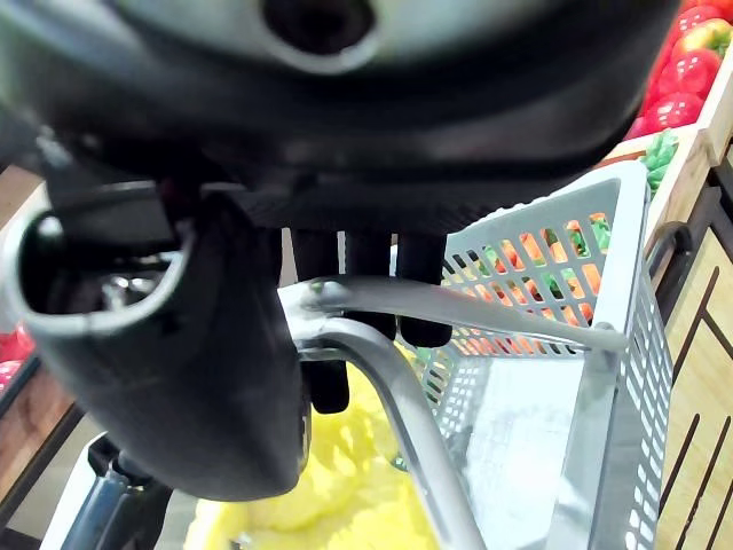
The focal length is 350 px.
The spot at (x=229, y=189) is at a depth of 54 mm.
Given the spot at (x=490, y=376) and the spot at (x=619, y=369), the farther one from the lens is the spot at (x=490, y=376).
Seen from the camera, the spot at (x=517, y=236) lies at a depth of 310 mm.
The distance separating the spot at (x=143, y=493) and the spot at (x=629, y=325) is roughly 283 mm.
